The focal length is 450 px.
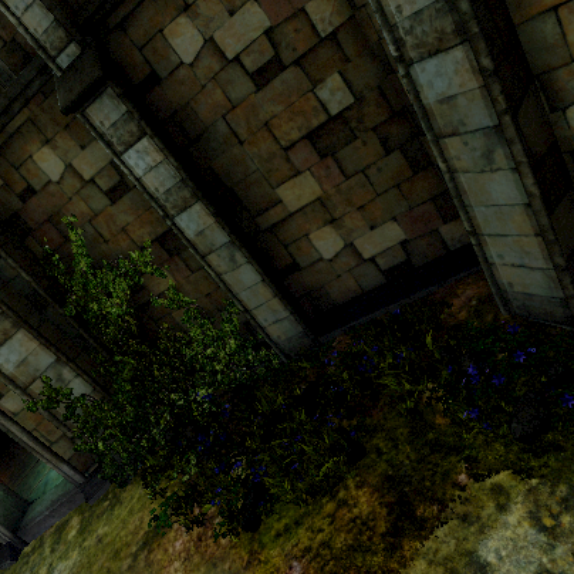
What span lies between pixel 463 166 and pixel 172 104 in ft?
13.3

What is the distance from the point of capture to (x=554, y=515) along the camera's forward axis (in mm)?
3892

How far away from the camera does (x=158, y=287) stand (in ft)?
26.5

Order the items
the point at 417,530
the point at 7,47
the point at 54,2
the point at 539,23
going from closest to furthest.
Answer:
1. the point at 539,23
2. the point at 417,530
3. the point at 54,2
4. the point at 7,47

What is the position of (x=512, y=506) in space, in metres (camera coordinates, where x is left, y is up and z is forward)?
(-1.94, -1.89, 4.12)

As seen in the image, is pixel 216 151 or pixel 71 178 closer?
pixel 216 151

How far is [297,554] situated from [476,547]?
1914 mm

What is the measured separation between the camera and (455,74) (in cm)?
406

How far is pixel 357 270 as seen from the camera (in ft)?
23.9

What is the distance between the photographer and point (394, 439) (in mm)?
5347

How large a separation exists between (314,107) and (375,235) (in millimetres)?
2079

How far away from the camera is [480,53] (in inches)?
147

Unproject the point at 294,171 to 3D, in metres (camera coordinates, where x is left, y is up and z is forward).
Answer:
(-0.10, 1.71, 6.58)

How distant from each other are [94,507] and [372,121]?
823 cm

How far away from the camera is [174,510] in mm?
6668

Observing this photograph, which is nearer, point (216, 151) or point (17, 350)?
point (216, 151)

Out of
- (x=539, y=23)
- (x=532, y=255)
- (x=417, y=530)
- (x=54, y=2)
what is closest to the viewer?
(x=539, y=23)

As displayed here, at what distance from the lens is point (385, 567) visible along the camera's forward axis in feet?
14.4

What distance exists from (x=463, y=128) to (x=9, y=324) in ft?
24.0

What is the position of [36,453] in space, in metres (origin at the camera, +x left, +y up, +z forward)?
(4.63, -3.05, 8.30)

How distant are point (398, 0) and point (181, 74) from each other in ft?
10.8

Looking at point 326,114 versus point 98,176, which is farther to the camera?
point 98,176

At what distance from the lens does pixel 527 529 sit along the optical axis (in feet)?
12.9
